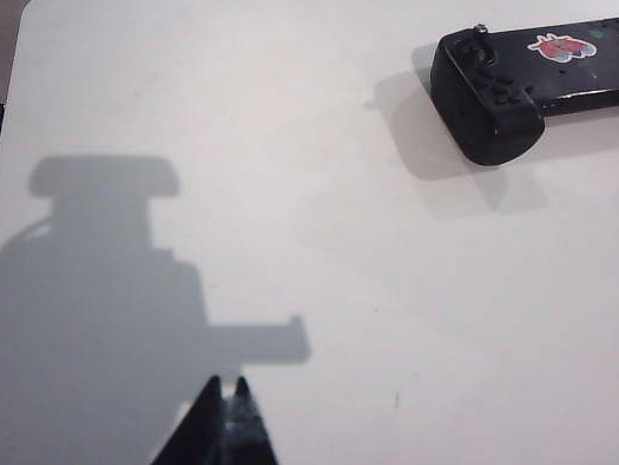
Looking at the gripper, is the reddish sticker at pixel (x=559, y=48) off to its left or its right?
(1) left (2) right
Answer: 2
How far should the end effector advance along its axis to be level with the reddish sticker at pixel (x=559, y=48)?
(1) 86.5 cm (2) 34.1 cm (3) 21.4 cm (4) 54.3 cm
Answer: 2
